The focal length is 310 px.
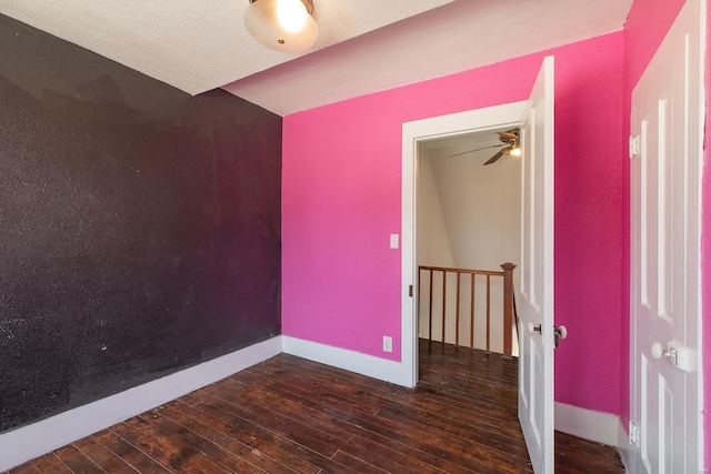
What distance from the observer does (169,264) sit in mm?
2221

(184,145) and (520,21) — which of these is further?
(184,145)

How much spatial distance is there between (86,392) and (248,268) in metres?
1.32

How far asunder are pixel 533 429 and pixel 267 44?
7.64 ft

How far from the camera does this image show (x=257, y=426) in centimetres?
195

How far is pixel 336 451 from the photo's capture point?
173cm

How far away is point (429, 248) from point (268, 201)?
2.45 meters

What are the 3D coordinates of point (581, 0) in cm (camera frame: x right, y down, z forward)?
(112, -117, 151)

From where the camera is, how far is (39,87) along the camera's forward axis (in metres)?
1.67

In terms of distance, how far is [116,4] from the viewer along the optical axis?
1.45 meters

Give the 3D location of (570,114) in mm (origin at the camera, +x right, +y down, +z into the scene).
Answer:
(1312, -746, 1863)

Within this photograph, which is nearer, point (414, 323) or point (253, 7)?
point (253, 7)

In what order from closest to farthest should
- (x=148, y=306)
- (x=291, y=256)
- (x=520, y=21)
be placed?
(x=520, y=21)
(x=148, y=306)
(x=291, y=256)

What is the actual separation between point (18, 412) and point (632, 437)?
3.08 metres

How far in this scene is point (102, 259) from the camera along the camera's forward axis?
6.24ft

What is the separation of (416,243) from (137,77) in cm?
230

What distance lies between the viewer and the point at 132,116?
2033 mm

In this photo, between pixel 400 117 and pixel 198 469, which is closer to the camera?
pixel 198 469

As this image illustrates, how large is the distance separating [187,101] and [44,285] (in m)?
1.52

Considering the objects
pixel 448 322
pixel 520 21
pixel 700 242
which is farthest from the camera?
pixel 448 322

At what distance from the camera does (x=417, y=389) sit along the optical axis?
241 centimetres

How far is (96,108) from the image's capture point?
1876 mm

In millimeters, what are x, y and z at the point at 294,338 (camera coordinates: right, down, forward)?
(-610, 1018, 3076)
